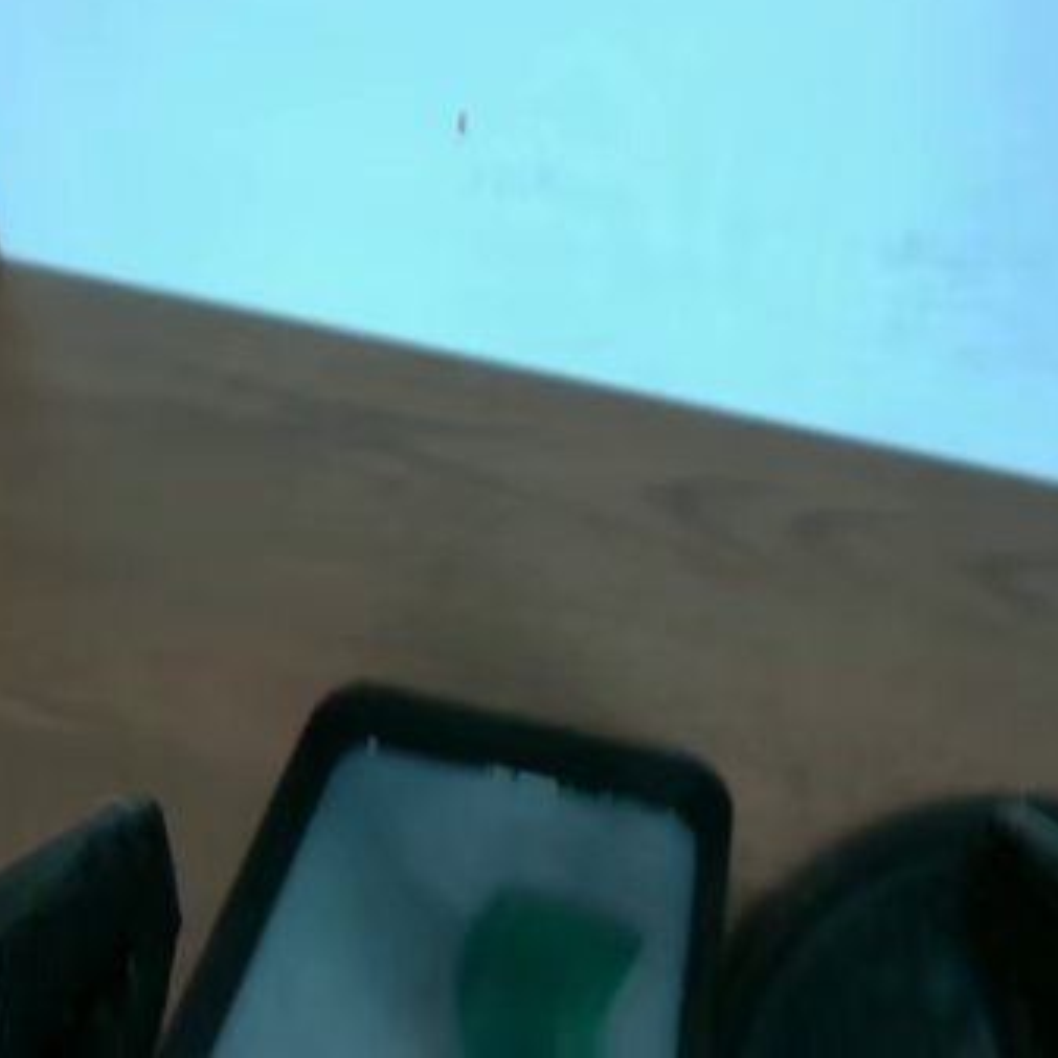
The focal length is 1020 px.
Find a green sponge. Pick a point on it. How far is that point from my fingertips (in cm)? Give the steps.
Where the fingertips would meet: at (562, 855), depth ≈ 9.5 cm
Green sponge: at (547, 952), depth ≈ 38.6 cm
Ahead = object depth - fingertip depth = 38.6 - 9.5 = 29.1 cm
Right of the fingertips ≈ -0.8 cm
Down from the fingertips ≈ 14.0 cm
Distance = √(ahead² + right² + down²) = √(29.1² + (-0.8)² + 14.0²) = 32.3 cm
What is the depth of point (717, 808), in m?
0.442
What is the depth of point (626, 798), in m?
0.467
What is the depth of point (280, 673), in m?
0.505
